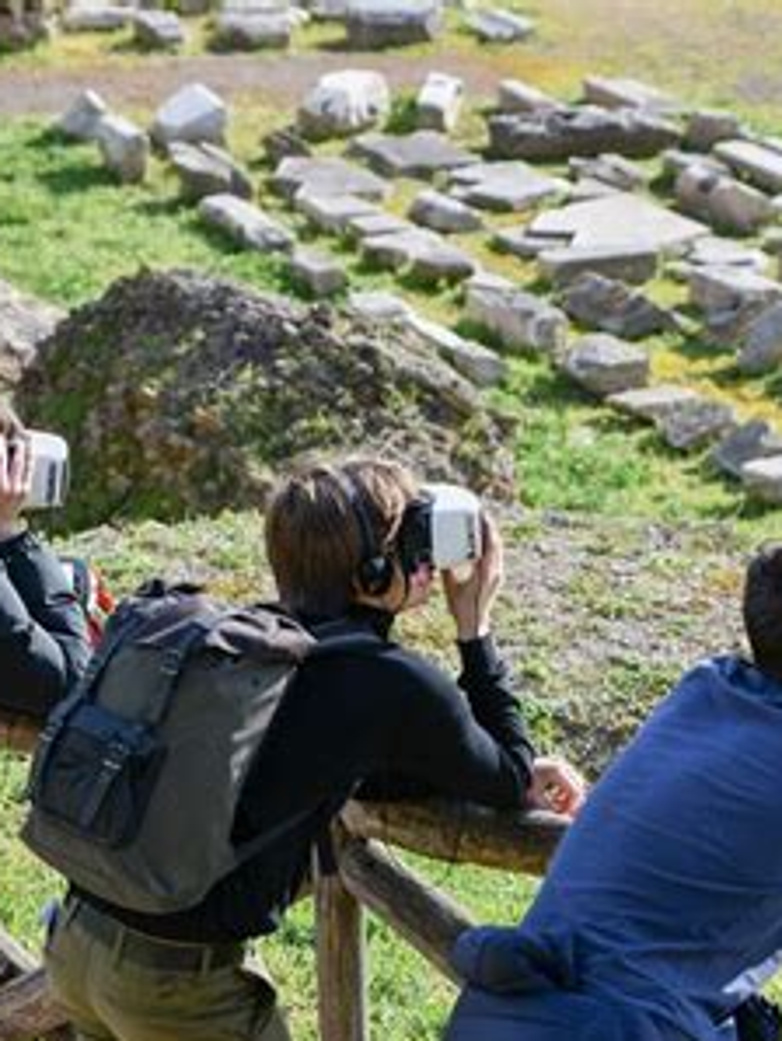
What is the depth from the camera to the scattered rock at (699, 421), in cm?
1546.1
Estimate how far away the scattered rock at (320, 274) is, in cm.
1778.1
